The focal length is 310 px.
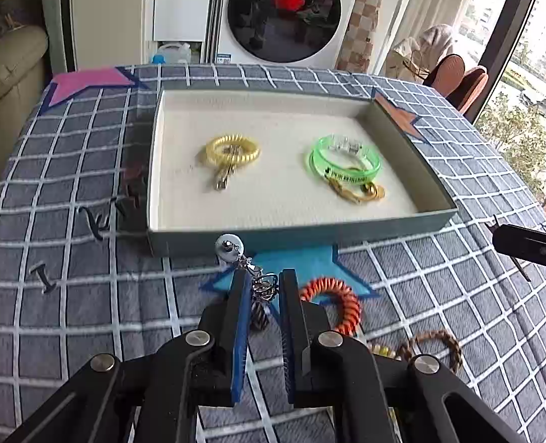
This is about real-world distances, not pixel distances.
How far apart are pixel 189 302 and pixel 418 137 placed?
403mm

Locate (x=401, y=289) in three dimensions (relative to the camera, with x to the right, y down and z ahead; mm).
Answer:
(112, 60, 251)

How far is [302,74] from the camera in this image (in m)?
0.484

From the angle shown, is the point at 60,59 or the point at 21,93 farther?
the point at 60,59

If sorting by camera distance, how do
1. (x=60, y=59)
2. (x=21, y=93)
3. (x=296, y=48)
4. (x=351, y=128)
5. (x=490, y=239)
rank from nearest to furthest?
1. (x=490, y=239)
2. (x=351, y=128)
3. (x=21, y=93)
4. (x=60, y=59)
5. (x=296, y=48)

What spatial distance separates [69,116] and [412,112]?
53.8 centimetres

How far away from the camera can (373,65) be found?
1452mm

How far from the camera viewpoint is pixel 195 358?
0.242ft

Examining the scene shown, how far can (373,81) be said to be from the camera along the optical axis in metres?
0.528

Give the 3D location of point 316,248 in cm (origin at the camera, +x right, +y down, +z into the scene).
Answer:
(3.7, 2.3, 26.2)

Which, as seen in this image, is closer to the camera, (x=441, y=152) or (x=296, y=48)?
(x=441, y=152)

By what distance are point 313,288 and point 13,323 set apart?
0.234 m

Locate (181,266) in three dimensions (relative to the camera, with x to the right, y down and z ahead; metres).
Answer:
(-0.069, 0.035, 0.226)

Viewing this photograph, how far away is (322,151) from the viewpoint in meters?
0.346

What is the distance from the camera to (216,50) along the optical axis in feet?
3.524

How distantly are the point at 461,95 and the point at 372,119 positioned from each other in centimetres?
79.7

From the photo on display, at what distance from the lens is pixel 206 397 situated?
68mm

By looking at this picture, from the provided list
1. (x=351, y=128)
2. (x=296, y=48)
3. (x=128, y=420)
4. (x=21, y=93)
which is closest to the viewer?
(x=128, y=420)

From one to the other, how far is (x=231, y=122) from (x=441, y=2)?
4.046 feet

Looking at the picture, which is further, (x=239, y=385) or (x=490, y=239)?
(x=490, y=239)

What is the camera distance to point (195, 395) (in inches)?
2.62

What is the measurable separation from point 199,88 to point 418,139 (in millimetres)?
326

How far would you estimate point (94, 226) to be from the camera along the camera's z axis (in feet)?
0.756
